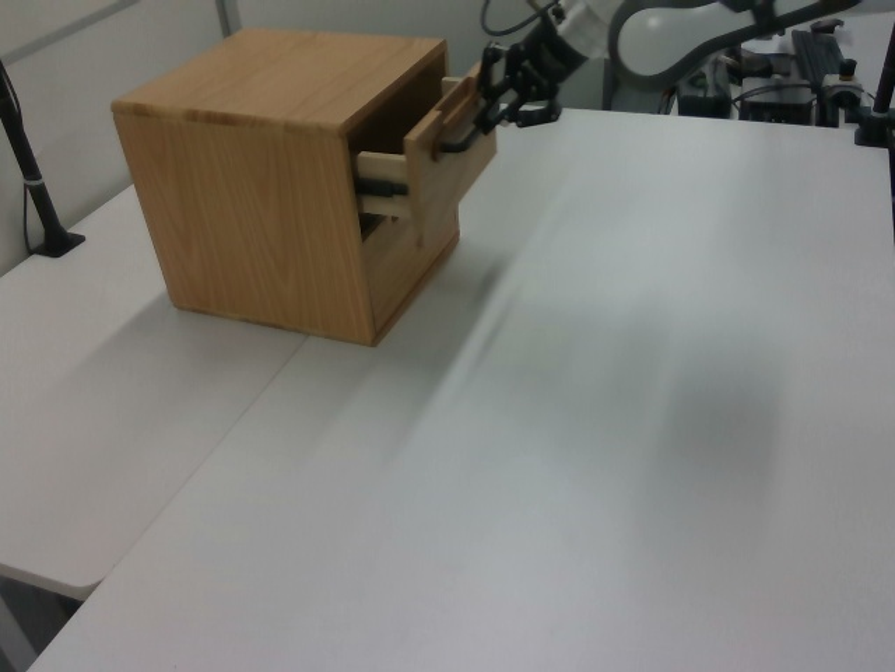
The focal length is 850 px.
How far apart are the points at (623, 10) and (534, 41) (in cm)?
16.3
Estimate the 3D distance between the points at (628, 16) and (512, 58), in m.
0.219
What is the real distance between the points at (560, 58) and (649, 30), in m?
0.176
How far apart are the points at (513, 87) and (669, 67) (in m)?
0.265
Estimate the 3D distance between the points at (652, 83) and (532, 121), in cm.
24.5
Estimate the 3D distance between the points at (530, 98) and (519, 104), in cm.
1.7
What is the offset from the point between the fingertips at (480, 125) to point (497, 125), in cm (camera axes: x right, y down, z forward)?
2.2, 0.4, -1.5
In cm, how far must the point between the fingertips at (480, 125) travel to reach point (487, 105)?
3.6
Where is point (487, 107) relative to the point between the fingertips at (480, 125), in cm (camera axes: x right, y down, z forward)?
0.8, -1.6, -3.3
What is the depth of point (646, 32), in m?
0.877
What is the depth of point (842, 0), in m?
0.813
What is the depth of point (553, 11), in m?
1.003
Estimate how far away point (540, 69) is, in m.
1.050
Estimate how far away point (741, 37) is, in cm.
85.3
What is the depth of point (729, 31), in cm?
85.4
